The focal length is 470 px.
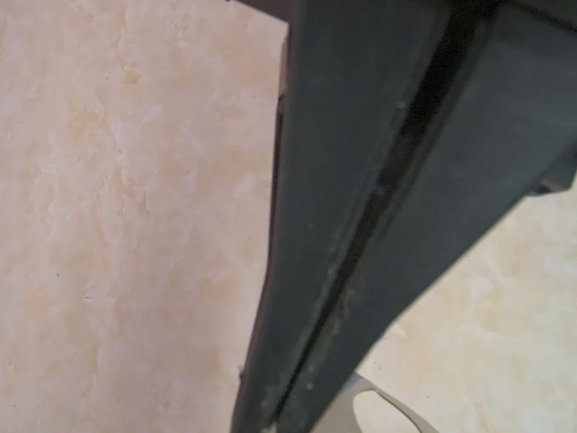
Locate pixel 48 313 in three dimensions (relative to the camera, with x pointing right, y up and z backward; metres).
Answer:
(-0.250, -0.094, -0.469)

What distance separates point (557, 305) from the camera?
333 mm

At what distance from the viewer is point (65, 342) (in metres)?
0.454

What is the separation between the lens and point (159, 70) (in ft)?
1.624

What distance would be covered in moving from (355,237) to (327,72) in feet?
0.080

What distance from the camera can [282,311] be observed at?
77mm

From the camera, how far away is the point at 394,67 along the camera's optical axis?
0.068m

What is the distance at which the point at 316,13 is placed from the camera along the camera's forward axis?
0.219ft

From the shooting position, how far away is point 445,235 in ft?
0.236

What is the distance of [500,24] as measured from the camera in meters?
0.065

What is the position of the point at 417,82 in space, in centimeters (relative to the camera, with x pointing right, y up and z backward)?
(1.8, 1.7, -6.8)

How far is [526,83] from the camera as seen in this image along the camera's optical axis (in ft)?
0.217

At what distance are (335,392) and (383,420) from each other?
0.297 metres

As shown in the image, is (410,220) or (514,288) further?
(514,288)

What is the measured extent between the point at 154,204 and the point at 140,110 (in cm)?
10.2

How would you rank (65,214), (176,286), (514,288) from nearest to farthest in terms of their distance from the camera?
(514,288), (176,286), (65,214)

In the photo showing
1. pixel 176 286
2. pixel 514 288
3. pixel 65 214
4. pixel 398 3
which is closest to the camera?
pixel 398 3

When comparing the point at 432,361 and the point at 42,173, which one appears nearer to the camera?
the point at 432,361

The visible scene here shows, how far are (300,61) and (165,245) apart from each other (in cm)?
39.5

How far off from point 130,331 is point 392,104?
417 mm

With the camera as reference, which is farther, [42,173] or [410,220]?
[42,173]

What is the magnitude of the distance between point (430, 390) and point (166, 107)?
34.6 centimetres

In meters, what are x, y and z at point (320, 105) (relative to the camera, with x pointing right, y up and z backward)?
(0.004, 0.015, -0.070)
